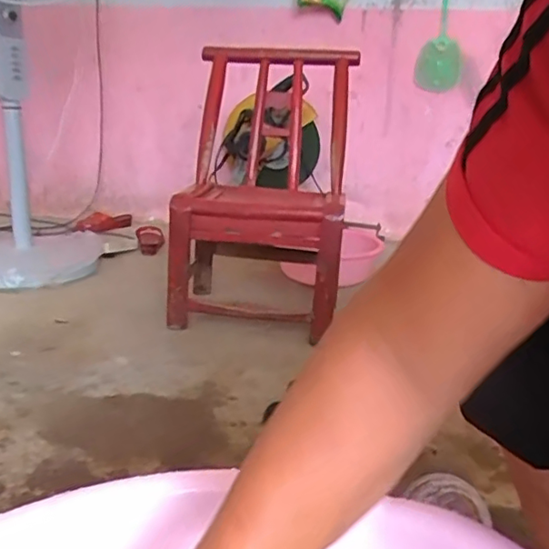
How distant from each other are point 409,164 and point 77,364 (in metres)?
1.27

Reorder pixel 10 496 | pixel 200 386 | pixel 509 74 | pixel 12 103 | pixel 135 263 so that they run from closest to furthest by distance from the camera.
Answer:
pixel 509 74, pixel 10 496, pixel 200 386, pixel 12 103, pixel 135 263

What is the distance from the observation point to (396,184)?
1.95m

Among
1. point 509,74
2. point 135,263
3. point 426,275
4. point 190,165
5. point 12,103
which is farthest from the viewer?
point 190,165

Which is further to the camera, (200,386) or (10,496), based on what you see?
(200,386)

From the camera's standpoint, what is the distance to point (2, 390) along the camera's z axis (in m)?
1.03

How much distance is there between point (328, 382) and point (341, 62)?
121.9 centimetres

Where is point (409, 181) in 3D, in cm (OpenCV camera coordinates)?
(45.0, -31.0, 193.3)

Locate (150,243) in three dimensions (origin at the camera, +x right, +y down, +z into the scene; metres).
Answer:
(-0.398, -0.101, 1.861)

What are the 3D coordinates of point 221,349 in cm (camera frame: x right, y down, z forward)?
(-11.1, 15.6, 121.0)

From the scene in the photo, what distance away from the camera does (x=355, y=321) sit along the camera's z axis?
34.9 centimetres

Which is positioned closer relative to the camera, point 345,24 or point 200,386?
point 200,386

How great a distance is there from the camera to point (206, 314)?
4.274 ft

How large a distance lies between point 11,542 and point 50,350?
777 millimetres

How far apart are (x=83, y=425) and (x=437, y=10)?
1687mm

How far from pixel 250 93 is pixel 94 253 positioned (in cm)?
77.4

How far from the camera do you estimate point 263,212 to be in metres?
1.22

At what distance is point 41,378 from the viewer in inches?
42.49

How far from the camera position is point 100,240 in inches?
70.29

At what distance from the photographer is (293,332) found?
1.27 metres

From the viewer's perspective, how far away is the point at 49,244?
5.529ft

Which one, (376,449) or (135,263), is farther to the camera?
(135,263)

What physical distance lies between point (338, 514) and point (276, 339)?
0.91 meters
